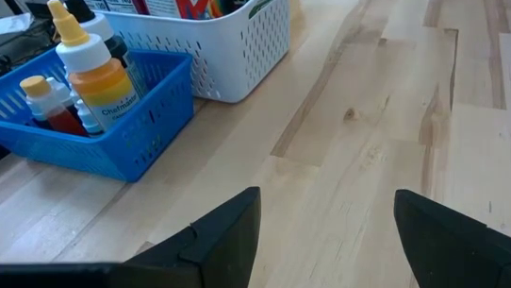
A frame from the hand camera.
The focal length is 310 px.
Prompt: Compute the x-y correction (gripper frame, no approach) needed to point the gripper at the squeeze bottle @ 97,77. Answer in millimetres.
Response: 146 millimetres left and 30 millimetres up.

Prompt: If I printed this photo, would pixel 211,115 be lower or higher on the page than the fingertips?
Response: Higher.

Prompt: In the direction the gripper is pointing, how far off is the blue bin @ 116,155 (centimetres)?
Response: 9.5 centimetres.

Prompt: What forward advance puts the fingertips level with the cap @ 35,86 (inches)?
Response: 5.2 inches.

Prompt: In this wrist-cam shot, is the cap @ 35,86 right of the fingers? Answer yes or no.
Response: No.

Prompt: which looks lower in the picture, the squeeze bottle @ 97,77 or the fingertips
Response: The fingertips.

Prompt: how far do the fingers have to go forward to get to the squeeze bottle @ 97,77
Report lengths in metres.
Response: 0.108 metres.

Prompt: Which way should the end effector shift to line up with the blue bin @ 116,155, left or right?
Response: Left.

